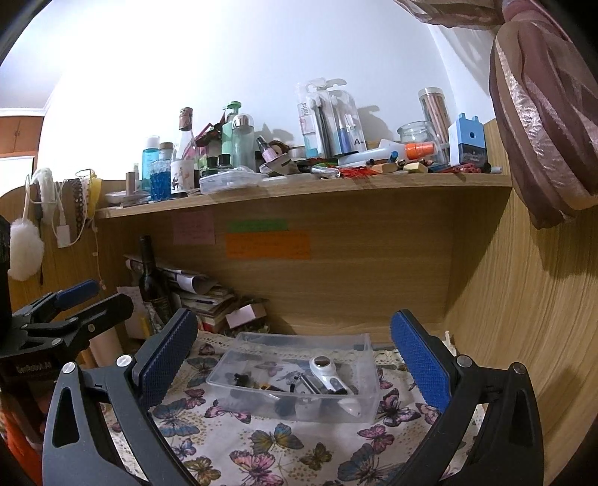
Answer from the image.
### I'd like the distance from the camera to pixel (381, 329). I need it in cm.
Roughly 48.3 cm.

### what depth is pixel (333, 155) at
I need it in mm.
Roughly 405 mm.

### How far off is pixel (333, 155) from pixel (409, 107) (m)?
Roughly 0.221 m.

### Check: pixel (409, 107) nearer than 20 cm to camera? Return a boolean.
False

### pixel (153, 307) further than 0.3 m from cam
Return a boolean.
True

